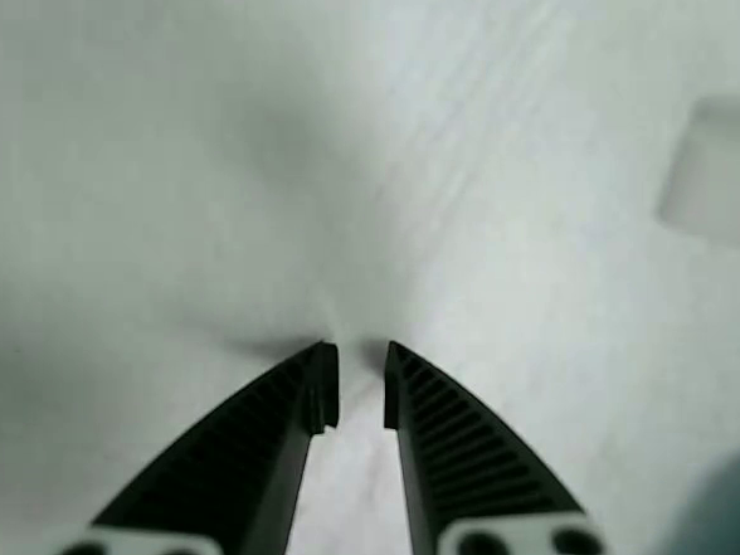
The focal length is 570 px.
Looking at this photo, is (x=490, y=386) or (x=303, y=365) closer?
(x=303, y=365)

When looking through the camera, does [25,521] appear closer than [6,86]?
No

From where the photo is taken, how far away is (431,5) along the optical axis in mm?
135

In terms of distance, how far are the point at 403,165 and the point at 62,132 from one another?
0.083 meters

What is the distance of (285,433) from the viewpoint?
104 millimetres

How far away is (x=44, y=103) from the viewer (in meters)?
0.133

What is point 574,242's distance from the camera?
0.512 ft

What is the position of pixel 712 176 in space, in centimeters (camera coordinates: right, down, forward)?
(9.2, -2.7, 15.5)

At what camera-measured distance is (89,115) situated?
135 millimetres

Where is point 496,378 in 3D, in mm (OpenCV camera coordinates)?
(37, 30, 167)

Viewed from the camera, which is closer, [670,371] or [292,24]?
[292,24]

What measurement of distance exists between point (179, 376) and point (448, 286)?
7.8 centimetres

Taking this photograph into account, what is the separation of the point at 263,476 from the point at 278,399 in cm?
2.4

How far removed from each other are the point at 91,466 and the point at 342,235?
0.097 metres

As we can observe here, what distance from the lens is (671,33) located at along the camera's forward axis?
14.3 centimetres

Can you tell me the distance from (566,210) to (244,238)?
86mm

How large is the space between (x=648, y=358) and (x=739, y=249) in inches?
1.54

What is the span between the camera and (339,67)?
5.41 inches

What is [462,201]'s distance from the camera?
151mm

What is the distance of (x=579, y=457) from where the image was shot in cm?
17.6

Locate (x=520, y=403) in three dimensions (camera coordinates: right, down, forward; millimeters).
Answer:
(45, 38, 170)
